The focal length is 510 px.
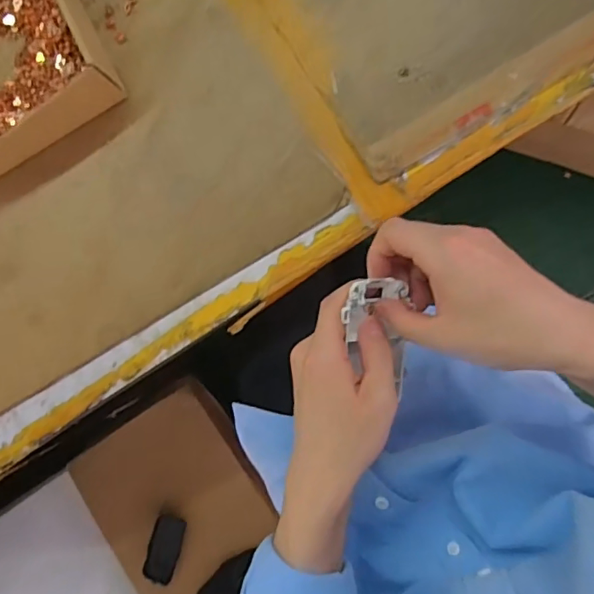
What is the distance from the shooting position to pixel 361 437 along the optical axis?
343 millimetres

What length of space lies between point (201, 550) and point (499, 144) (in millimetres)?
786

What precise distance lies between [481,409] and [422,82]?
0.937 feet

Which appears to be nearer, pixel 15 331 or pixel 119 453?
pixel 15 331

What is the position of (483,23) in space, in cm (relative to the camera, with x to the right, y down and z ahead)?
(14.6, -22.1, 41.9)

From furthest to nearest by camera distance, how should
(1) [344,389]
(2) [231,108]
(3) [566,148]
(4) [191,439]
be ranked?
(3) [566,148] → (4) [191,439] → (2) [231,108] → (1) [344,389]

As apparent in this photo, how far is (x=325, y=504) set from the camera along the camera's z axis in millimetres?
345

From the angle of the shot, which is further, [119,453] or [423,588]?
[119,453]

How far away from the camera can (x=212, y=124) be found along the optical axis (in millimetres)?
436

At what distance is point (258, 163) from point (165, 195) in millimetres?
89

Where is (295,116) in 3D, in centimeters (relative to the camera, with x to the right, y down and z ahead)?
(-0.4, -15.5, 43.1)

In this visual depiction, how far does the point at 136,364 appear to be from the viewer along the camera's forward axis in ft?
1.526

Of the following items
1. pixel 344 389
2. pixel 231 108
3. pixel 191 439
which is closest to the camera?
pixel 344 389

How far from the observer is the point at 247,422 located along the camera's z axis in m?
0.526

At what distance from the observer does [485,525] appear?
0.419 metres

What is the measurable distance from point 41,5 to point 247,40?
0.188 meters

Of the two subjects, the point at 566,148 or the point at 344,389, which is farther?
the point at 566,148

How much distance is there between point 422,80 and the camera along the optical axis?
42.1cm

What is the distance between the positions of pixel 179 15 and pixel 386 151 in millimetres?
220

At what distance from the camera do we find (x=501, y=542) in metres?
0.412

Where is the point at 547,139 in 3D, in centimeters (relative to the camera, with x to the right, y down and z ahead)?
(48.6, -31.6, 106.0)

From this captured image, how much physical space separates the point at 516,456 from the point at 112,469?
699mm

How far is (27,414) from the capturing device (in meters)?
0.479
